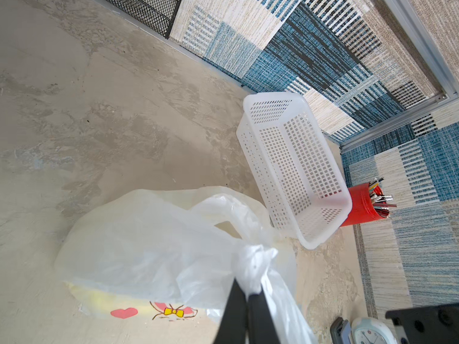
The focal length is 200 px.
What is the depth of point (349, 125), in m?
0.83
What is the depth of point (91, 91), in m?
0.38
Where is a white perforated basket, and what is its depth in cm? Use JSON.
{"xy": [293, 166], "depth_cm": 65.0}
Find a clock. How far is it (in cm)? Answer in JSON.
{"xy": [371, 336], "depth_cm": 53.4}
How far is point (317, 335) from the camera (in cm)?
49.5
